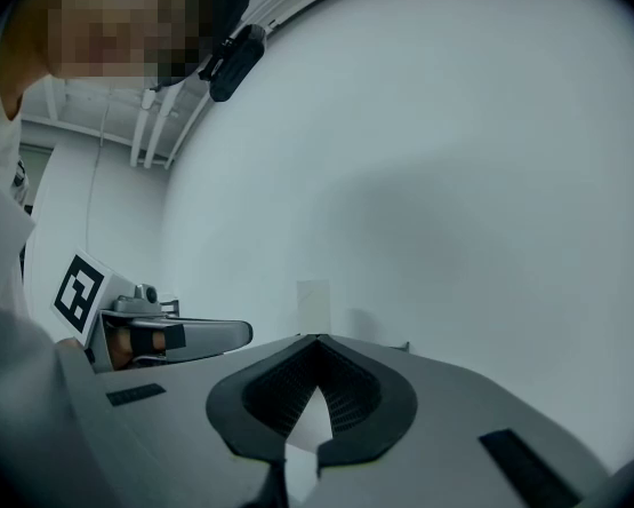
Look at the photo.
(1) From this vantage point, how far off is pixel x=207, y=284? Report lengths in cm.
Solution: Looks like 55.1 cm.
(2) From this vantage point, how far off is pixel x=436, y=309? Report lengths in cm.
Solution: Looks like 18.2 cm.
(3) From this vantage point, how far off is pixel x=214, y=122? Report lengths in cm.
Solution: Looks like 79.4 cm.
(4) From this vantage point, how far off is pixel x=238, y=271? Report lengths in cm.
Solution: Looks like 42.9 cm.
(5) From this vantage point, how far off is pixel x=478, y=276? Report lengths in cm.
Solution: Looks like 15.6 cm.
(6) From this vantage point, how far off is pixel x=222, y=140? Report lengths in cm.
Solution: Looks like 63.6 cm.
